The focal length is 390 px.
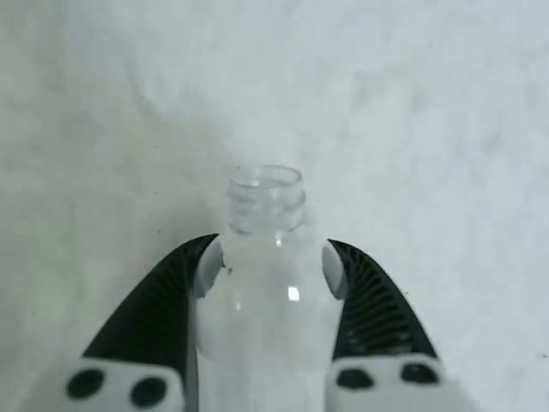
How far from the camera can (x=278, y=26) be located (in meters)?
0.145

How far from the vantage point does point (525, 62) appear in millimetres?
149

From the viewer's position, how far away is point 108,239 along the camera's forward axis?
149 millimetres

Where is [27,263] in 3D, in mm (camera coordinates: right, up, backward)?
(-97, -22, -147)

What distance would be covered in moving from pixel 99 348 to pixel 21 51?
117 mm

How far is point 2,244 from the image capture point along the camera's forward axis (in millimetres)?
144

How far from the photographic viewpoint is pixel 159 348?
8.4 cm

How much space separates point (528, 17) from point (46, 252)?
0.204 metres

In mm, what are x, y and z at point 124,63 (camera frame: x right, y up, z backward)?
(-59, 53, -146)

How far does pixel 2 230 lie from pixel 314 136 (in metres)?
0.122

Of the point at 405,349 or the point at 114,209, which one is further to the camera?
the point at 114,209

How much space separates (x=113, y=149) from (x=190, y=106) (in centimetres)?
3.3

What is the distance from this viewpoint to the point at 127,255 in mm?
150

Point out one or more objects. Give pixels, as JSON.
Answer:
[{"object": "clear plastic bottle", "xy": [266, 323]}, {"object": "white table", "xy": [413, 103]}]

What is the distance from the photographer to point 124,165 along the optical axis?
0.148 m

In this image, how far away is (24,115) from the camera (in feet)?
0.468

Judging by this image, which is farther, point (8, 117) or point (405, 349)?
point (8, 117)

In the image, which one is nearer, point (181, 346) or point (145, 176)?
point (181, 346)
